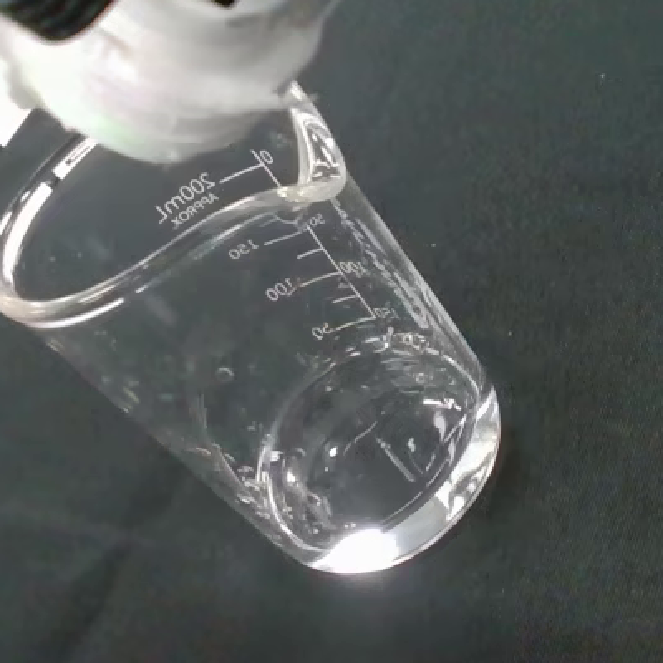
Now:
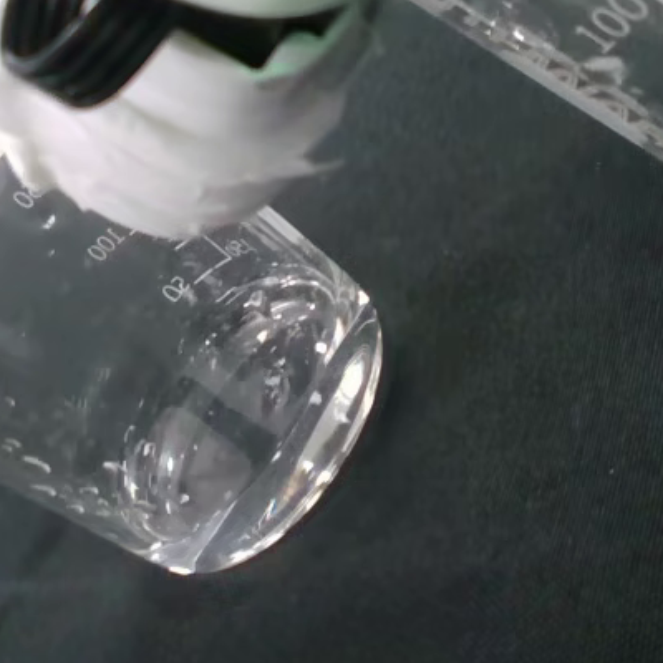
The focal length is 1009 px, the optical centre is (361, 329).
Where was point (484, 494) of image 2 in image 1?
[595, 574]
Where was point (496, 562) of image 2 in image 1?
[606, 629]
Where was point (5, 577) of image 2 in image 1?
[109, 527]
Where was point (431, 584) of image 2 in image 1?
[549, 633]
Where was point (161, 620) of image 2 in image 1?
[289, 604]
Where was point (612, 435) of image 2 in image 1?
out of view
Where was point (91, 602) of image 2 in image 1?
[212, 572]
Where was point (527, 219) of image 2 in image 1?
[635, 353]
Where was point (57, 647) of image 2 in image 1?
[179, 603]
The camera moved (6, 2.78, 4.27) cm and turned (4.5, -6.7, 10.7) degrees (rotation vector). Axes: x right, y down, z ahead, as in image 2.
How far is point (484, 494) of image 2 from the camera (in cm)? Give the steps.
In image 1: (595, 574)
Lens distortion: small
Corrected for the turn = (595, 574) rotated by (-4.5, 6.7, -10.7) degrees = (782, 608)
Shift in x = 782 − 484 = 298 px
Pixels from centre = 782 − 361 = 421 px
Depth = (focal length × move right − pixels from centre × move ahead) ÷ shift = (1009 × 6 − 421 × 4.27) ÷ 298 = (6054 − 1797.67) ÷ 298 = 4256.33 ÷ 298 = 14.3 cm
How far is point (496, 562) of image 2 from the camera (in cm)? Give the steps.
In image 1: (606, 629)
Lens distortion: small
Corrected for the turn = (606, 629) rotated by (-4.5, 6.7, -10.7) degrees = (806, 665)
Shift in x = 806 − 496 = 310 px
Pixels from centre = 806 − 361 = 445 px
Depth = (focal length × move right − pixels from centre × move ahead) ÷ shift = (1009 × 6 − 445 × 4.27) ÷ 310 = (6054 − 1900.15) ÷ 310 = 4153.85 ÷ 310 = 13.4 cm
